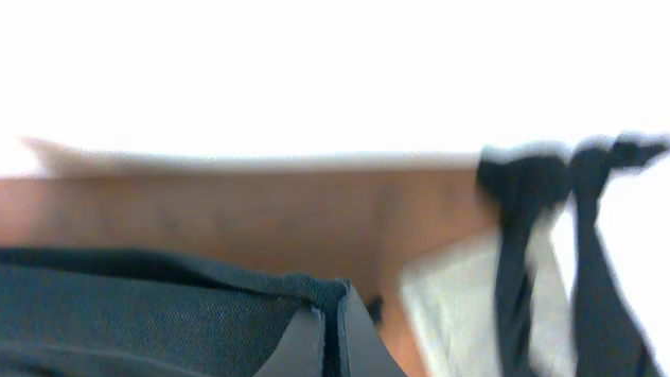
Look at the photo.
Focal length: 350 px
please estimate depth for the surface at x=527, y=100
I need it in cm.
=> 39.0 cm
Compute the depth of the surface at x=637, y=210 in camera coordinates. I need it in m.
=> 0.418 m
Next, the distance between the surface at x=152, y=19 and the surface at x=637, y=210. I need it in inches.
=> 23.3 in
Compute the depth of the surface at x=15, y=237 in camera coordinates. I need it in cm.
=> 59.3 cm
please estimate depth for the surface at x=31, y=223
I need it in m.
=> 0.602 m
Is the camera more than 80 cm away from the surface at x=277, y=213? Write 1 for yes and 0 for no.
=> 0
